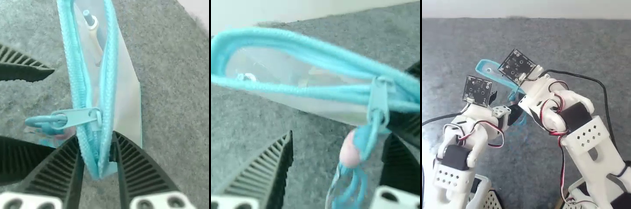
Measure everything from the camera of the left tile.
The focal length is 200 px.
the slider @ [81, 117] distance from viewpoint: 4 inches.
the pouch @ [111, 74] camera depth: 4 inches.
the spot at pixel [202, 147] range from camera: 13 inches.
